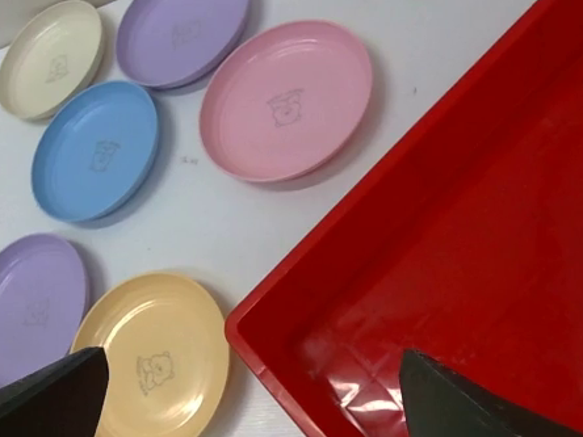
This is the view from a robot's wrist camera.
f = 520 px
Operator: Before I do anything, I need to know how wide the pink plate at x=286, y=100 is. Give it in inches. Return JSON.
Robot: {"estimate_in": 8.0}
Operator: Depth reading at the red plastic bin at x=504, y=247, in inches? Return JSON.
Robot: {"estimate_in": 17.2}
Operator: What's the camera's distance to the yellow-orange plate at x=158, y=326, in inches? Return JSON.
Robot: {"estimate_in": 21.9}
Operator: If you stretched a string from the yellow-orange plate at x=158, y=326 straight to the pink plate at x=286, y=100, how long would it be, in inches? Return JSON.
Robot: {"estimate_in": 11.4}
